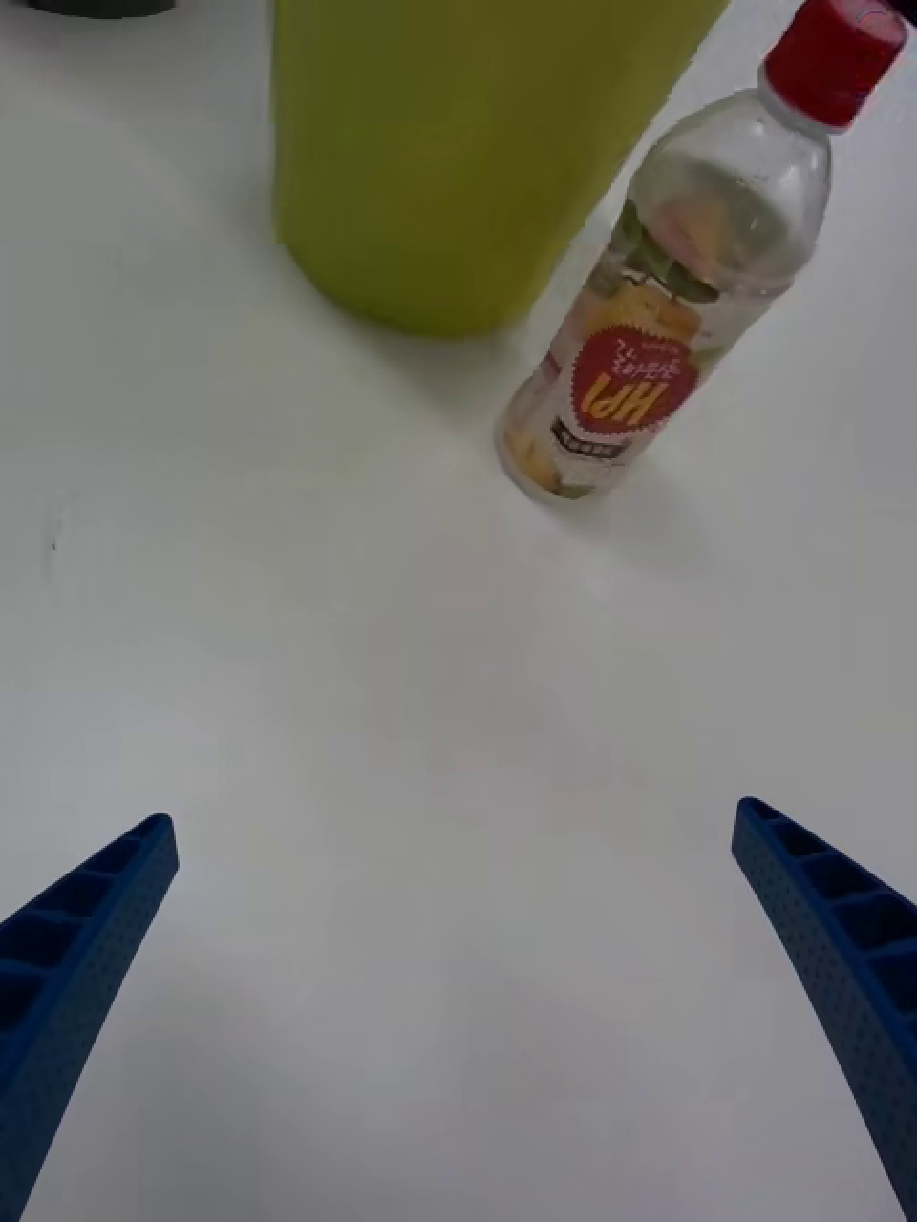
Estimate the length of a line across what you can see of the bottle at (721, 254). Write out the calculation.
True span ~ 6.4 cm
Edges: (624, 201), (786, 290)
Span in pixels = sqrt((786 - 624)**2 + (290 - 201)**2) = 185 px
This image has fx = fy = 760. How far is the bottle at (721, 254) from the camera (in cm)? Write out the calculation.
Distance = focal length * true span / span in pixels = 760 * 6.4 / 185 = 26.3 cm
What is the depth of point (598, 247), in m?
0.466
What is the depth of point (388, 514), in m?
0.338
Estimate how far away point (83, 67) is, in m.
0.399
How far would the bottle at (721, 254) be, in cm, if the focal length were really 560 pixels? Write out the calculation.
Distance = focal length * true span / span in pixels = 560 * 6.4 / 185 = 19.4 cm
